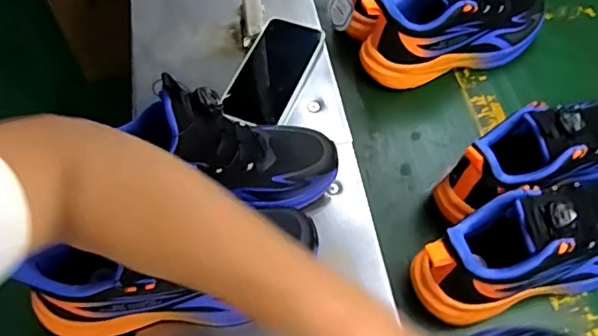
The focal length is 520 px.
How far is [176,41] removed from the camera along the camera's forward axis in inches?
26.24

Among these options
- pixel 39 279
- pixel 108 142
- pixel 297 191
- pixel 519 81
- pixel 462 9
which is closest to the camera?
pixel 108 142

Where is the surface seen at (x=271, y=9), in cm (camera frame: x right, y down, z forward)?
(-3.6, -20.9, 69.5)

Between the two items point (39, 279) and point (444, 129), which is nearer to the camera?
point (39, 279)

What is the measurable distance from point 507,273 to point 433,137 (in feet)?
0.71

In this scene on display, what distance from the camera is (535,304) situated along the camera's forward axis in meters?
0.51

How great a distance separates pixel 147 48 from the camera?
66.3cm

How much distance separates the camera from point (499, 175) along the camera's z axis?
459 mm

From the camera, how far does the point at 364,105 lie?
25.31 inches

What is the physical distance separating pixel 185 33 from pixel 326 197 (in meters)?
0.30

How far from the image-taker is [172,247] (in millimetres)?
259

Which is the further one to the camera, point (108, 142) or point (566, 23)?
point (566, 23)

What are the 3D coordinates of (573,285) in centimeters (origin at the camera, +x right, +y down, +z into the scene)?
(25.7, 11.0, 49.2)

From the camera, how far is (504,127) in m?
0.50

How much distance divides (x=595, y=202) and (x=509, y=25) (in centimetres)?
24.8

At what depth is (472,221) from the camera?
0.45 metres

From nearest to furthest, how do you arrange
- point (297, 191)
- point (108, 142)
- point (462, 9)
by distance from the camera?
point (108, 142), point (297, 191), point (462, 9)

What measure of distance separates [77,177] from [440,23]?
442 mm

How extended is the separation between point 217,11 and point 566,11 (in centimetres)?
47.2

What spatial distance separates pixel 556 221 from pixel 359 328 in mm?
261

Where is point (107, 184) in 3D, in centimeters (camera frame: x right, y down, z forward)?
(-9.3, 0.8, 25.4)

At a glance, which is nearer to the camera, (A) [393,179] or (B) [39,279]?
(B) [39,279]

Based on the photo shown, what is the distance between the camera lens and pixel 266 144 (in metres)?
0.50
